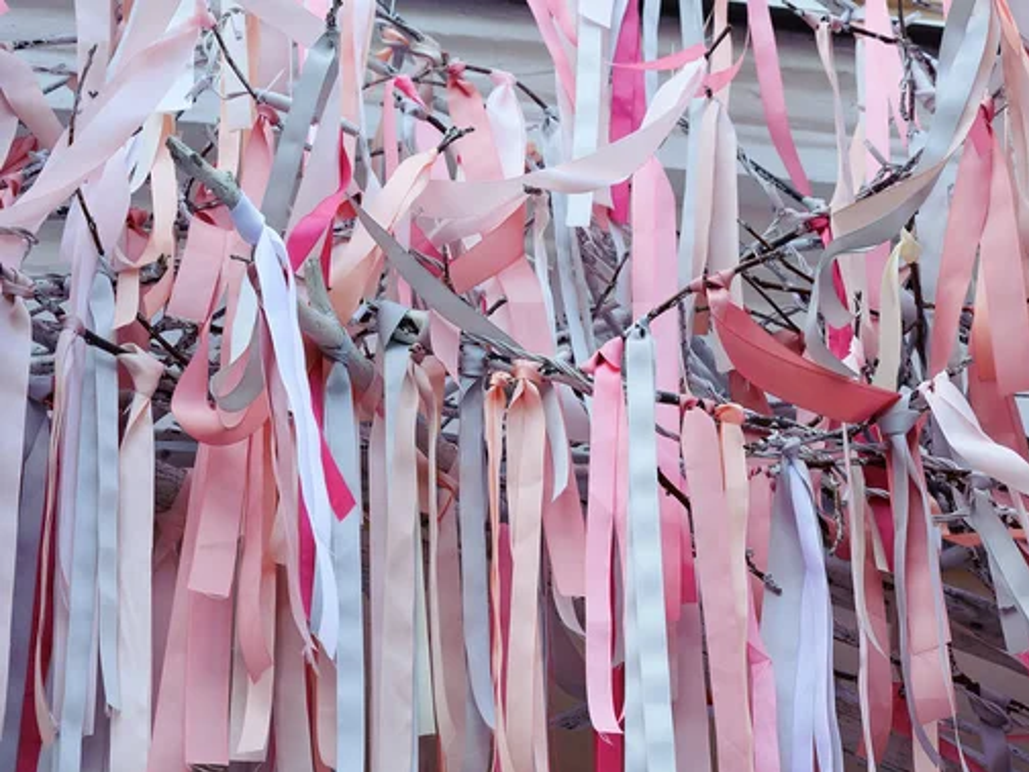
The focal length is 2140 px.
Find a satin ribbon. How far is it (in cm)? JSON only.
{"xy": [299, 401], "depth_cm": 179.6}
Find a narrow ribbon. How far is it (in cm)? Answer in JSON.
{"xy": [348, 589], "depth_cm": 194.1}
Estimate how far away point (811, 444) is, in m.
2.065
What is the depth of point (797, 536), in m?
2.032
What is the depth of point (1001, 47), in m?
1.993
